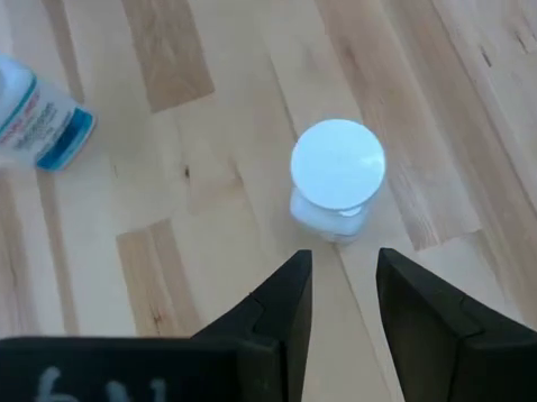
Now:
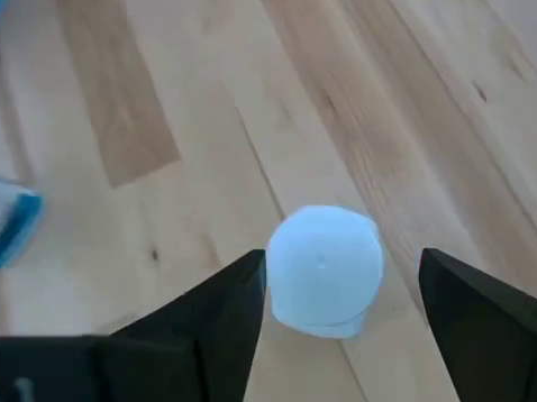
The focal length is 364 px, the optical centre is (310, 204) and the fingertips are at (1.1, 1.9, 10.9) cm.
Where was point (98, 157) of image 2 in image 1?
[142, 84]
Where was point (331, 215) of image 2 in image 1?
[348, 127]
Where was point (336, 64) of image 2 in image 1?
[360, 21]
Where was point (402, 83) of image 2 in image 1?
[417, 43]
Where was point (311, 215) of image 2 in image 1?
[332, 123]
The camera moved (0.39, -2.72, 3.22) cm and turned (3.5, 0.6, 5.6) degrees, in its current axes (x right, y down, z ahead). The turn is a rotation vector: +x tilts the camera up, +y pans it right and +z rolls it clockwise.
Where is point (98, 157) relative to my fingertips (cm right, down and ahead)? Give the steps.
Match in image 1: (142, 84)
Lens distortion: small
With the camera's turn undone = (142, 84) rotated by (-3.5, -0.6, -5.6) degrees = (130, 124)
Parallax in y = 124 - 157 = -33 px
Pixels from centre = 124 - 204 = -80 px
Depth = (focal length * move down - pixels from centre * move ahead) / parallax = (364 * (-2.72) - (-80) * 3.22) / (-33) = (-990.08 - (-257.6)) / (-33) = -732.48 / (-33) = 22.2 cm
Right of the camera ≈ -13.1 cm
Down from the camera ≈ -2.9 cm
Offset = (right, down, depth) - fingertips = (-13.1, -2.9, 22.2) - (1.1, 1.9, 10.9) = (-14.2, -4.8, 11.3) cm
Would closing now pinch that exact spot? no
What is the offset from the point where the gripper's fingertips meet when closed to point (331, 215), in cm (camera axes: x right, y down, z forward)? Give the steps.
Match in image 1: (348, 127)
Lens distortion: small
With the camera's turn undone = (348, 127) rotated by (-3.5, -0.6, -5.6) degrees = (337, 147)
Parallax in y = 147 - 215 = -68 px
Pixels from centre = 147 - 204 = -57 px
Depth = (focal length * move down - pixels from centre * move ahead) / parallax = (364 * (-2.72) - (-57) * 3.22) / (-68) = (-990.08 - (-183.54)) / (-68) = -806.54 / (-68) = 11.9 cm
Right of the camera = (x - centre x) * depth / focal length = (331 - 310) * 11.9 / 364 = 0.7 cm
Down from the camera = (y - centre y) * depth / focal length = (215 - 204) * 11.9 / 364 = 0.4 cm
Offset = (right, down, depth) - fingertips = (0.7, 0.4, 11.9) - (1.1, 1.9, 10.9) = (-0.4, -1.5, 1.0) cm
Would closing now pinch that exact spot? maybe
